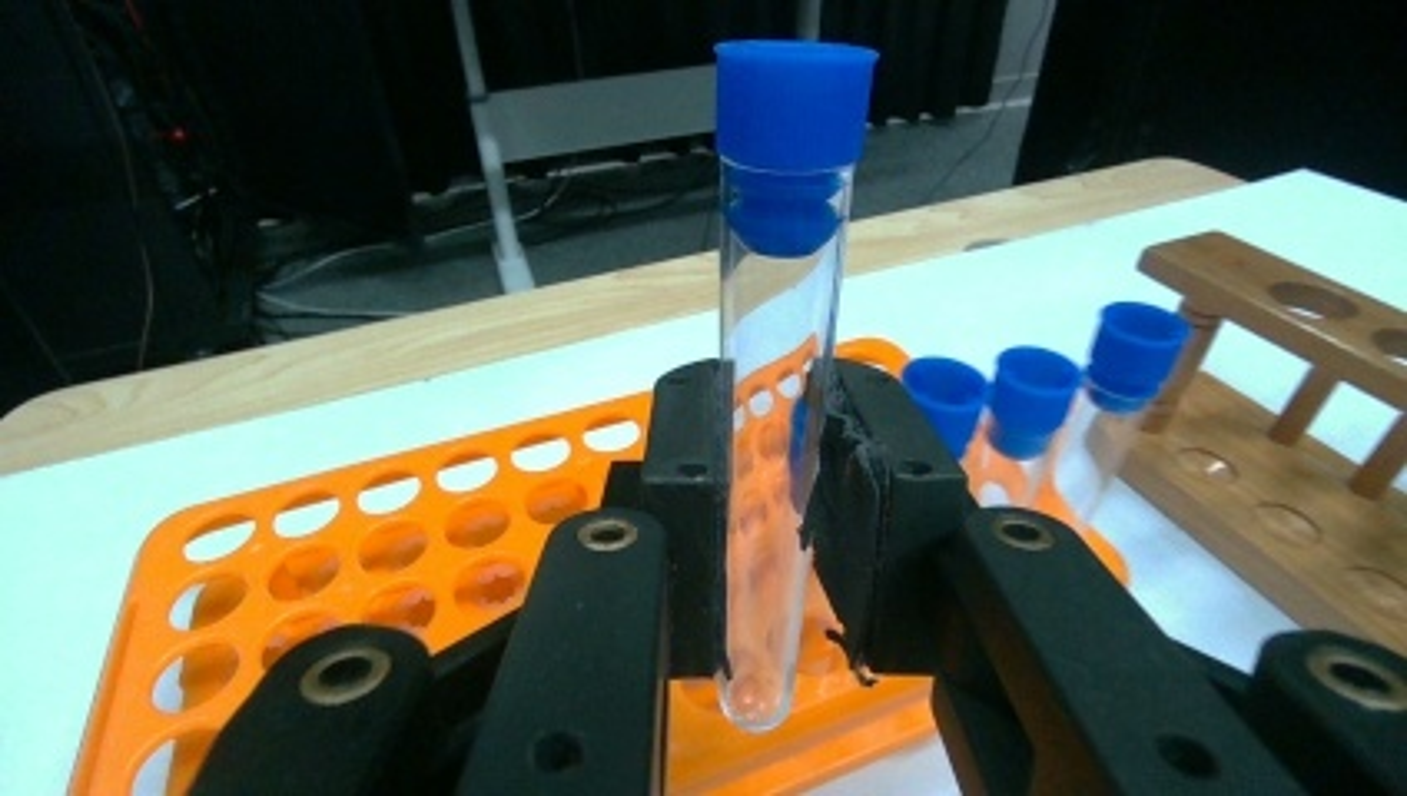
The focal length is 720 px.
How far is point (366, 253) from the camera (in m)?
1.819
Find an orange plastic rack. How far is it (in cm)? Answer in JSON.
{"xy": [393, 538], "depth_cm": 20.0}
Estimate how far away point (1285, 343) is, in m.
0.206
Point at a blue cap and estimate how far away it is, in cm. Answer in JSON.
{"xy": [1036, 376], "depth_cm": 14.1}
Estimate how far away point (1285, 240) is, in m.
0.423
